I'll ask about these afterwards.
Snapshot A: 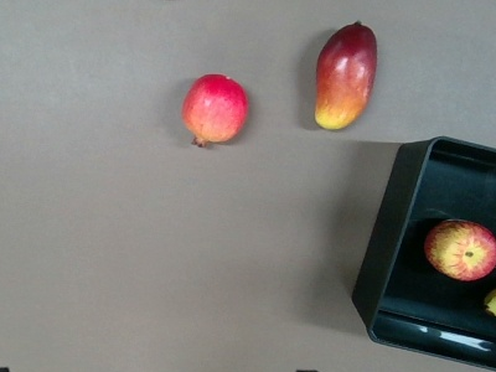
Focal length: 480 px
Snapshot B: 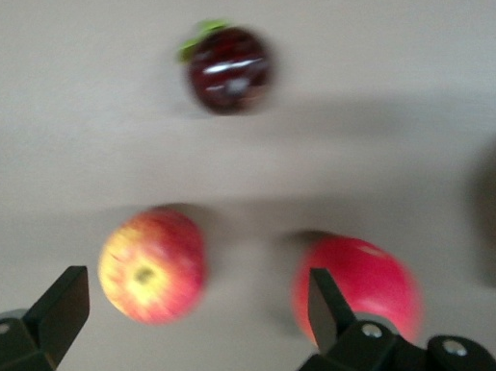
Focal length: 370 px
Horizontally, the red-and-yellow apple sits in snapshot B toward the left.
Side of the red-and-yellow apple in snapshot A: right.
